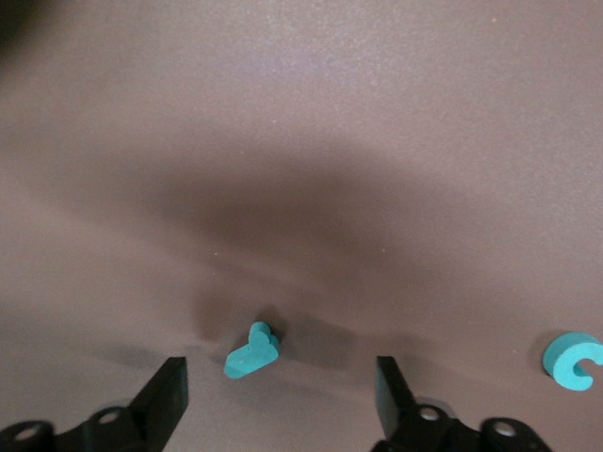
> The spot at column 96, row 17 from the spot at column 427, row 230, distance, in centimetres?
Estimated: 13.7 centimetres.
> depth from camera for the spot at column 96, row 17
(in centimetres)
I'd estimate 11.9 centimetres.
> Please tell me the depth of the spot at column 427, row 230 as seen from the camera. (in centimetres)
Around 14.2 centimetres.
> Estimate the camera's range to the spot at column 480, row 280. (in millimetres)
The spot at column 480, row 280 sits about 148 millimetres away.
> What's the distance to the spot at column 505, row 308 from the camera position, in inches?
About 6.0 inches.
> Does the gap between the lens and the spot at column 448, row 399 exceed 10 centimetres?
yes
